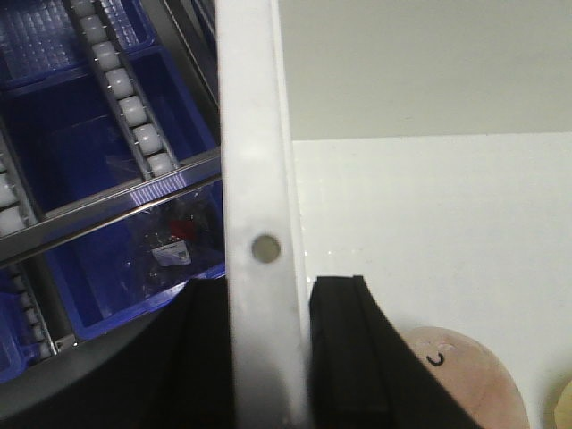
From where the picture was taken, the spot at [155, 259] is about 36.3 in away.
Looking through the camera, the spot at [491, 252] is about 13.4 in away.
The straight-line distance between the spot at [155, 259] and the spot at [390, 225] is 26.7 in.
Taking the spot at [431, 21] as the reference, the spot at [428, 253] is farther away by 4.0 in.
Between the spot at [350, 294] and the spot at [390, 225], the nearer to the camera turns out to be the spot at [350, 294].
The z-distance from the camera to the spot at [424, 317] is 12.6 in.
